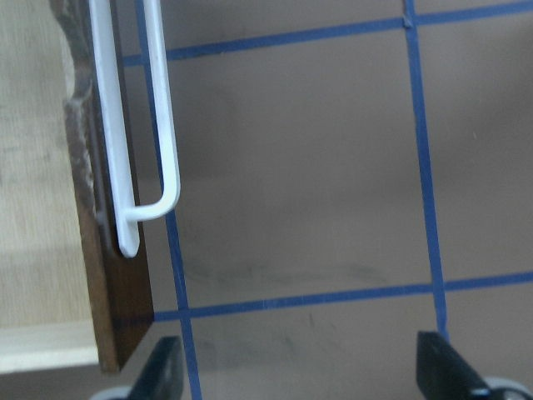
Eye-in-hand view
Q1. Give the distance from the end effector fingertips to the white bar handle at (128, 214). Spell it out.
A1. twelve centimetres

